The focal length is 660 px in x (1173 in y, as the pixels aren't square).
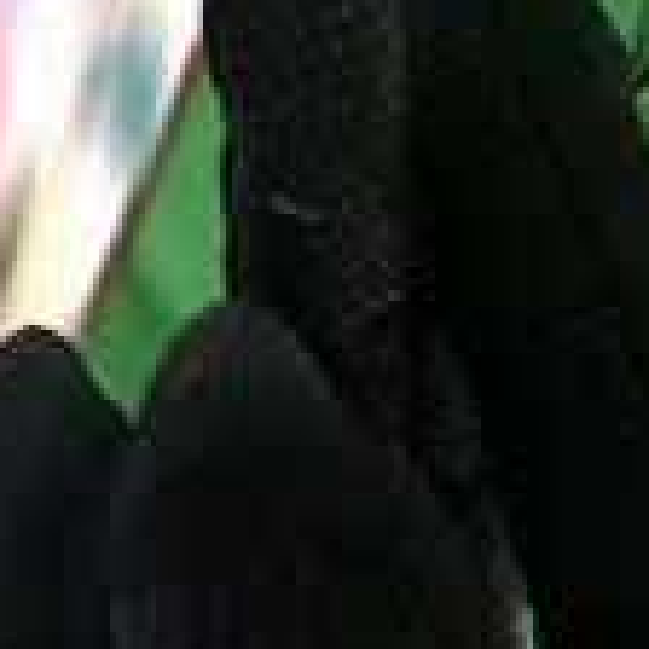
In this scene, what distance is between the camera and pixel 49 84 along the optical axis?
26.7cm

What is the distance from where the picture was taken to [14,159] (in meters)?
0.27

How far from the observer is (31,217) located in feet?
0.99

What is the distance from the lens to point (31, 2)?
0.767 ft

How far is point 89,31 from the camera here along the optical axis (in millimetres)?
279

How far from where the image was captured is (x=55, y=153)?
0.29m
